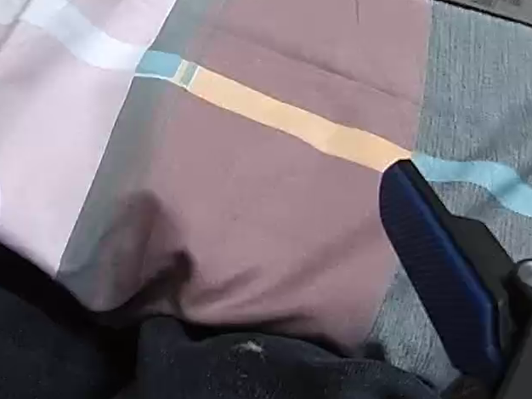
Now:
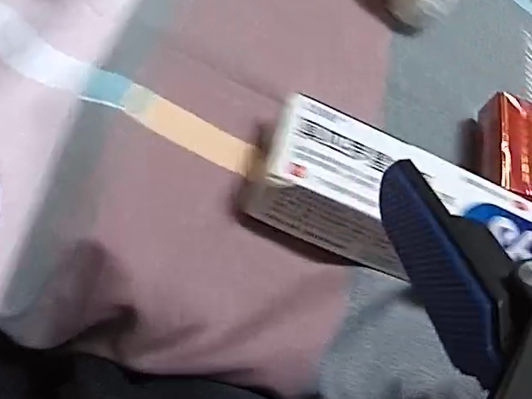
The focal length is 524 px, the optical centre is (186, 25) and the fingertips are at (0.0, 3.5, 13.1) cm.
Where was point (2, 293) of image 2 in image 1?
[64, 250]
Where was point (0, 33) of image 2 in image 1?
[57, 20]
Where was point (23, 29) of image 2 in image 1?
[78, 19]
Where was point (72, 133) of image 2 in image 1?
[125, 104]
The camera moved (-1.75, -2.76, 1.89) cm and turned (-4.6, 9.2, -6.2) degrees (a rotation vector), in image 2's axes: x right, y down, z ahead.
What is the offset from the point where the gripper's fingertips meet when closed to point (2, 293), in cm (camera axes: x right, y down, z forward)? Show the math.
Match in image 1: (64, 250)
Lens distortion: too large to triangulate
Depth by eye ≈ 14.6 cm
Right of the camera ≈ -6.0 cm
Down from the camera ≈ 8.7 cm
From the fingertips = (right, down, depth) − fingertips = (-6.0, 8.7, 14.6) − (0.0, 3.5, 13.1) = (-6.0, 5.2, 1.5) cm
Would the fingertips close on that exact spot? no
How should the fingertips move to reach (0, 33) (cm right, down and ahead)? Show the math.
Match in image 1: (57, 20)
Lens distortion: small
Corrected for the turn = (57, 20) rotated by (4.6, -9.2, 6.2) degrees = (-34, -43)
Disparity in y = -43 − 33 = -76 px
Pixels from centre = -43 − 25 = -68 px
Depth = (focal length × move down − pixels from centre × move ahead) / disparity = (524 × (-2.76) − (-68) × 1.89) / (-76) = (-1446.24 − (-128.52)) / (-76) = -1317.72 / (-76) = 17.3 cm
Right of the camera ≈ -6.5 cm
Down from the camera ≈ 0.3 cm
From the fingertips = (right, down, depth) − fingertips = (-6.5, 0.3, 17.3) − (0.0, 3.5, 13.1) = (-6.5, -3.2, 4.2) cm
Would the fingertips close on that exact spot? no
